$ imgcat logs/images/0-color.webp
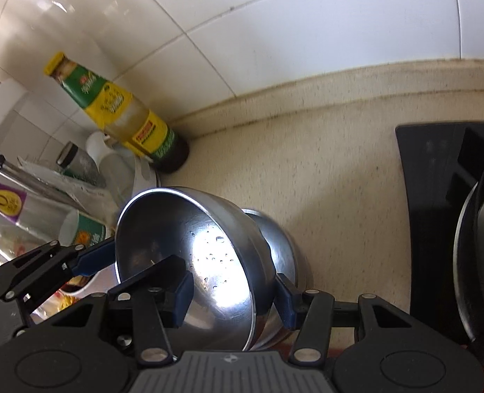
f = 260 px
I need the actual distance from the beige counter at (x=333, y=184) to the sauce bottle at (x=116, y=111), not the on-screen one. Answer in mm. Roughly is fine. 288 mm
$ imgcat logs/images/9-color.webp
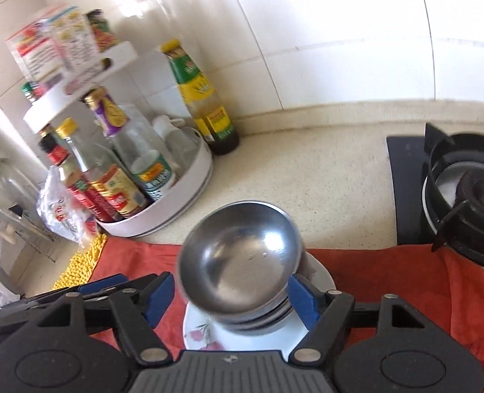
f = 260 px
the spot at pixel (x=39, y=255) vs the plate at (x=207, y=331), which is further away the spot at pixel (x=39, y=255)
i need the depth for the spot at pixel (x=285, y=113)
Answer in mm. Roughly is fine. 523 mm
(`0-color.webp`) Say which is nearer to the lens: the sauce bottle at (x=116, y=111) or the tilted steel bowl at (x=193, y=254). the tilted steel bowl
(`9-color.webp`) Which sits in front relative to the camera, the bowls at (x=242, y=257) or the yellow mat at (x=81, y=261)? the bowls
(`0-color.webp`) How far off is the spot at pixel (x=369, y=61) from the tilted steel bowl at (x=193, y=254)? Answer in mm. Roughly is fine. 297 mm
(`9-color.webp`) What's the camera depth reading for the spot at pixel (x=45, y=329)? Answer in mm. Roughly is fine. 51 mm
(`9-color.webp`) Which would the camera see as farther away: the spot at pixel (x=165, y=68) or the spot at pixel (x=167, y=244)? the spot at pixel (x=165, y=68)
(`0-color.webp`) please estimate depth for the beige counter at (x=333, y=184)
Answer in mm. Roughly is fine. 273 mm
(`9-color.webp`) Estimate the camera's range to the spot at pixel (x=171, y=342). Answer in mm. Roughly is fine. 297 mm
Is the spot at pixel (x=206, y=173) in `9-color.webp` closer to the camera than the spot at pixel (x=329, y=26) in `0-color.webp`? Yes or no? no
